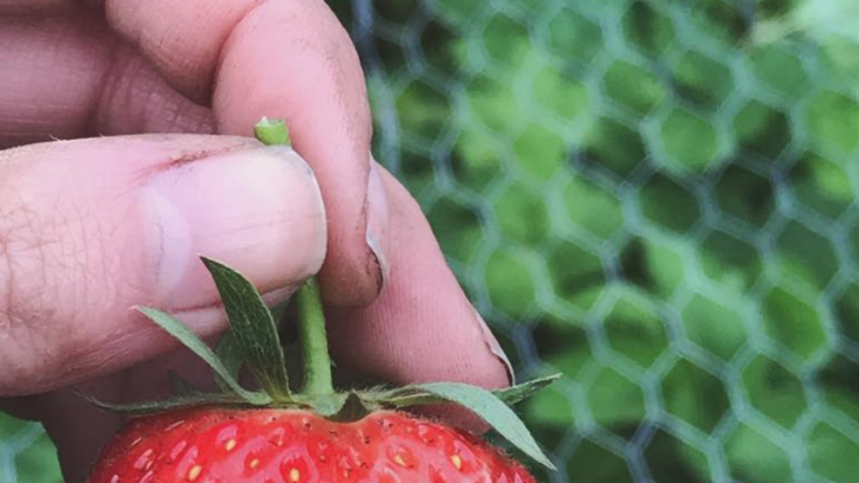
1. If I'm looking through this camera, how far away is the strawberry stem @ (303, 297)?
The depth is 8.4 inches.
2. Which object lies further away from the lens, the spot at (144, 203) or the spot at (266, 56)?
The spot at (266, 56) is more distant.
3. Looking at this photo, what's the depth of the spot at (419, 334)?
Estimated at 9.9 inches.
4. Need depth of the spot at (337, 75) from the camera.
That's 9.5 inches.
